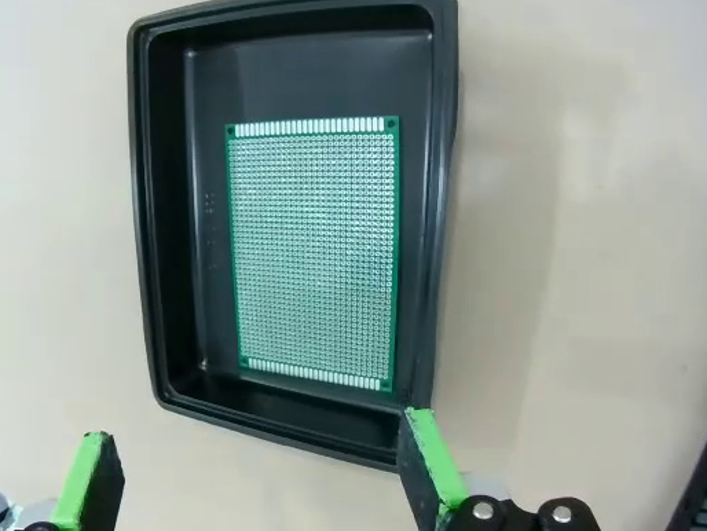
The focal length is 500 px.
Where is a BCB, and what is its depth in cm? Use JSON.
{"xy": [312, 246], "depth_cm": 21.7}
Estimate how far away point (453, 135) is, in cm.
15.1
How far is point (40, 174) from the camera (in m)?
0.284
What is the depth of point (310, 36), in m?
0.187
